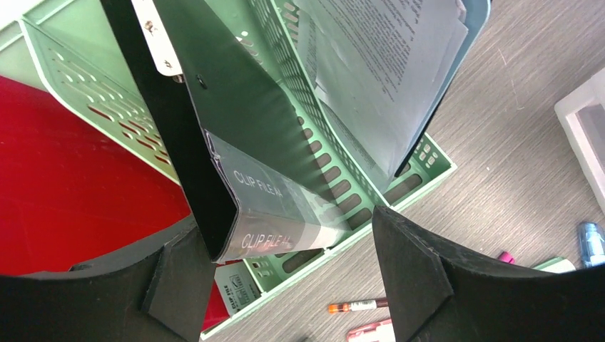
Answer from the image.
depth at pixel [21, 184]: 0.212 m
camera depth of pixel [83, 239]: 0.225 m
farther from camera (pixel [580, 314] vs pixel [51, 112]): pixel [51, 112]
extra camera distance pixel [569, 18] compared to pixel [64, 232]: 0.208 m
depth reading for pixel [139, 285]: 0.073 m
